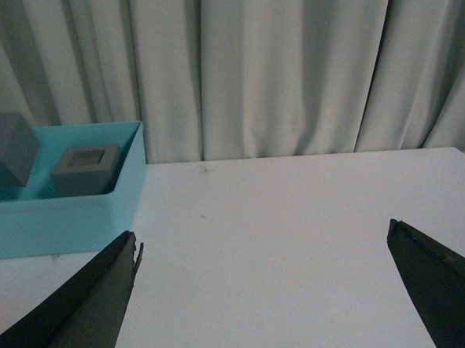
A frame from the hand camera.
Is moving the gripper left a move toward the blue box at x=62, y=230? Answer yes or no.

Yes

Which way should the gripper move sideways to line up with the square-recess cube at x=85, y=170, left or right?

left

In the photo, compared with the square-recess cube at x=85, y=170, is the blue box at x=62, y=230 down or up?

down

